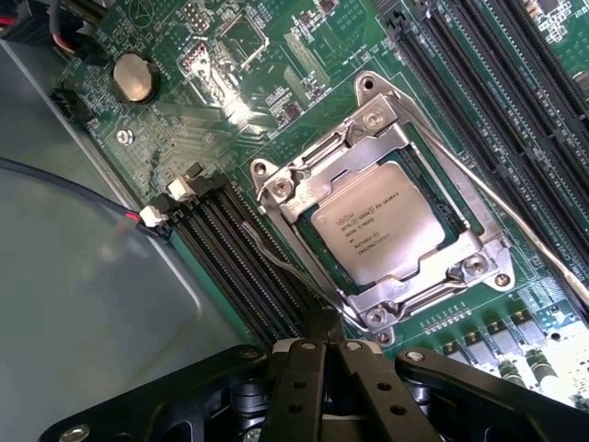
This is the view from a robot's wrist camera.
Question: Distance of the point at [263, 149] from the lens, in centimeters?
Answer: 15.9

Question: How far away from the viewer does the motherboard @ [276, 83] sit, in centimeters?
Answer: 15.0

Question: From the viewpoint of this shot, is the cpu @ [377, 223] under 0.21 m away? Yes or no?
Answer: yes

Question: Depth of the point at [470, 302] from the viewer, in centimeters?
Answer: 15.3

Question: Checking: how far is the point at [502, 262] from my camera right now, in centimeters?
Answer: 14.3

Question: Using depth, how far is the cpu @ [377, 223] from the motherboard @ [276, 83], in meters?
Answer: 0.071

